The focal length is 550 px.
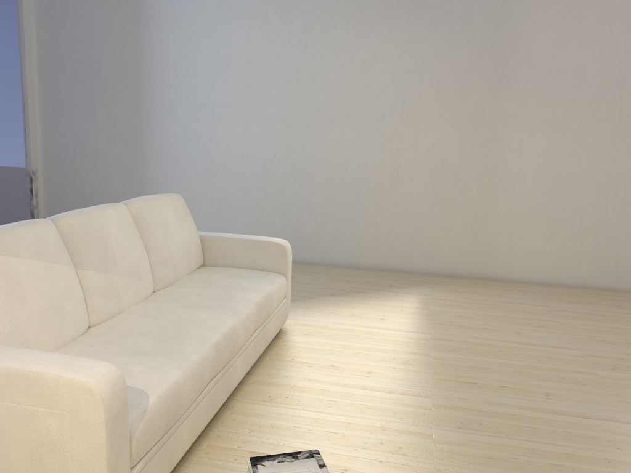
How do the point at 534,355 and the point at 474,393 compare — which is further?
the point at 534,355

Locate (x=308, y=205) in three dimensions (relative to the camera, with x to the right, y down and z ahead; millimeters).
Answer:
(-68, -298, 5225)

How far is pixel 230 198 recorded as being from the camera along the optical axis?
537 cm

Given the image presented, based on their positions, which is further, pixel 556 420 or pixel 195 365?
pixel 556 420

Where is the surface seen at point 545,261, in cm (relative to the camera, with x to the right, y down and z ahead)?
(206, 22, 488)

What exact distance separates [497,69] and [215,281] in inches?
124

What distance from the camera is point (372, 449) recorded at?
2210mm

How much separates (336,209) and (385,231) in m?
0.50

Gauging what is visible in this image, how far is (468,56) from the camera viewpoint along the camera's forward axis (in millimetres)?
4716

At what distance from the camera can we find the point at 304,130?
511cm

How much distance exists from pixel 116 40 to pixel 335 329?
3.70 meters

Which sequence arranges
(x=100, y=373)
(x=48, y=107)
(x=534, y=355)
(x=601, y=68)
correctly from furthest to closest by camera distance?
(x=48, y=107), (x=601, y=68), (x=534, y=355), (x=100, y=373)

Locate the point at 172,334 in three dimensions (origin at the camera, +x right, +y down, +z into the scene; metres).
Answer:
(-0.61, 0.42, 2.33)

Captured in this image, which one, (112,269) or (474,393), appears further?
(474,393)

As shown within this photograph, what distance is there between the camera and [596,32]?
14.7ft

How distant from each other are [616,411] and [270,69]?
3896 mm

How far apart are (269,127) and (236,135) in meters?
0.34

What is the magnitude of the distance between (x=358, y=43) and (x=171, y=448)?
3.95 metres

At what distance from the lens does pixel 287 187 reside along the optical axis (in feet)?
17.2

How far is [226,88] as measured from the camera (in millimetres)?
5185

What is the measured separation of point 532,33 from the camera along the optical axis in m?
4.59

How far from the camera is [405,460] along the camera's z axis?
2.14 meters

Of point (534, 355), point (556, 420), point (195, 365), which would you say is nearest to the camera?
point (195, 365)
